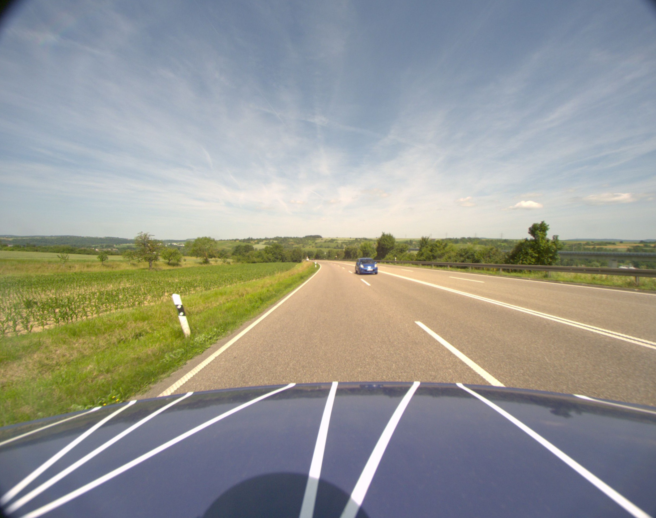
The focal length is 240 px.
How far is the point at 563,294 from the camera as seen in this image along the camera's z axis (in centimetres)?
937

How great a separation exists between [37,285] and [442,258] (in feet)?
126

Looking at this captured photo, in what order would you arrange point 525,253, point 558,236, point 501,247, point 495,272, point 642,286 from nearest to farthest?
point 642,286
point 558,236
point 525,253
point 495,272
point 501,247

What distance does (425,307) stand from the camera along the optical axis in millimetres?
7657

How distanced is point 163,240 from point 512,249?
50504mm

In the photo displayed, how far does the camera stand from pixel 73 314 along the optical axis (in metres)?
8.81

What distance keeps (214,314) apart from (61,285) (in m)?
19.0

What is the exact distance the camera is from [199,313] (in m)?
8.26

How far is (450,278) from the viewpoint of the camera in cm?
1702

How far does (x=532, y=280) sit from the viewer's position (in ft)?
45.5

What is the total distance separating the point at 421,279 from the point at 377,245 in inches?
2096

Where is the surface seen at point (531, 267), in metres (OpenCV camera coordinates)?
(12.68, 0.56, 14.59)

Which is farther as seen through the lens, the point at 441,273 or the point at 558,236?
the point at 441,273

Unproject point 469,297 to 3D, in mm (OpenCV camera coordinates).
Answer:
(5592, 1509, 9286)

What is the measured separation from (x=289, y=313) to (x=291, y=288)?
5.97 meters

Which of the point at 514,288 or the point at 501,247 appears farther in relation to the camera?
the point at 501,247

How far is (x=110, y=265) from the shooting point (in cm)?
5090

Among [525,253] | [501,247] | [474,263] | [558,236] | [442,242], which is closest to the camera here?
[558,236]

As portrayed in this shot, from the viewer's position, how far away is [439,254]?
33.3 m

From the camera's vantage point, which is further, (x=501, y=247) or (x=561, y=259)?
(x=501, y=247)

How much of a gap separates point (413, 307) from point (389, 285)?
21.1ft

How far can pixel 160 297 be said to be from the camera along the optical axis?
13.9m

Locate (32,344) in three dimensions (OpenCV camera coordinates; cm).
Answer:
(-667, 194, 569)
